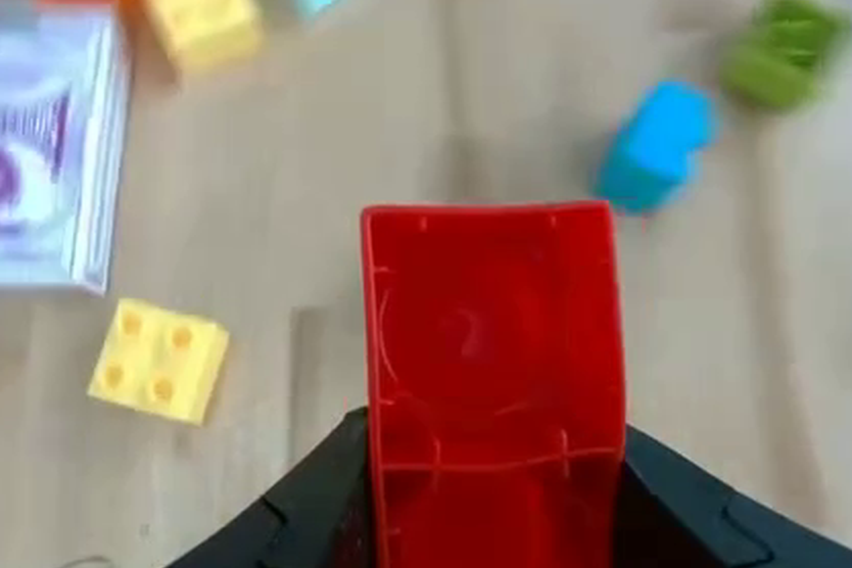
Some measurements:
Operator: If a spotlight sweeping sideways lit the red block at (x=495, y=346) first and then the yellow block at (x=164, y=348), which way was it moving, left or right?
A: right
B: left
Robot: B
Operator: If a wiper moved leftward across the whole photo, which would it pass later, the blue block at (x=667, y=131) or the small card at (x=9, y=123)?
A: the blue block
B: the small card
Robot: B
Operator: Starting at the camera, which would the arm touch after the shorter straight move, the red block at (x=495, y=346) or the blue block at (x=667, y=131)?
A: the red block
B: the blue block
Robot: A
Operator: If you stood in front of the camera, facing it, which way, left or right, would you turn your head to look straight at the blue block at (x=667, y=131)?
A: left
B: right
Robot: A
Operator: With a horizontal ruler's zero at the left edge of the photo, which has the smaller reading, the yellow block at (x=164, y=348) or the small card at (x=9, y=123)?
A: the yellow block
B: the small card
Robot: B
